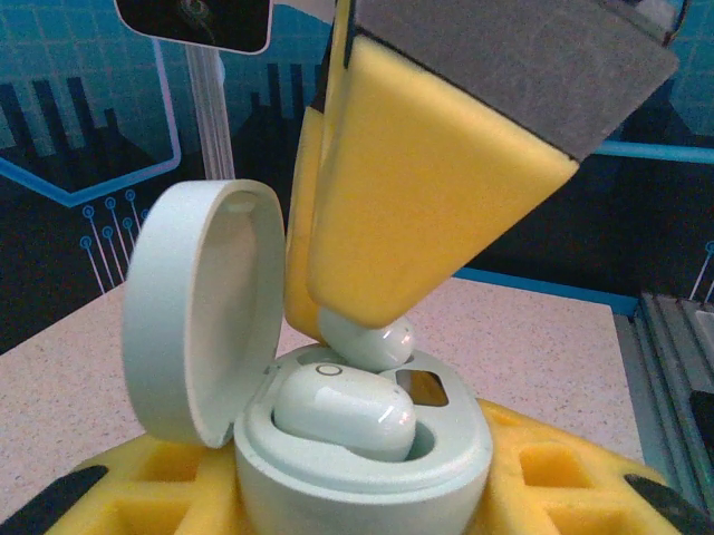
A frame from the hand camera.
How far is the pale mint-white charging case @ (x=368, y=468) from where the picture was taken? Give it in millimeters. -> Close to 58 mm.
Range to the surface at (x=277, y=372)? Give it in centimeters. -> 8 cm or so.
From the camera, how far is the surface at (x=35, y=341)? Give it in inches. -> Maybe 21 in.
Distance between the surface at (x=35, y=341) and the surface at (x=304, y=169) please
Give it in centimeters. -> My estimate is 60 cm.
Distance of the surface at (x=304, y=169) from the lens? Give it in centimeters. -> Roughly 11 cm.
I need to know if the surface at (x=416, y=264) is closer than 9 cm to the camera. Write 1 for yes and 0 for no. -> 1
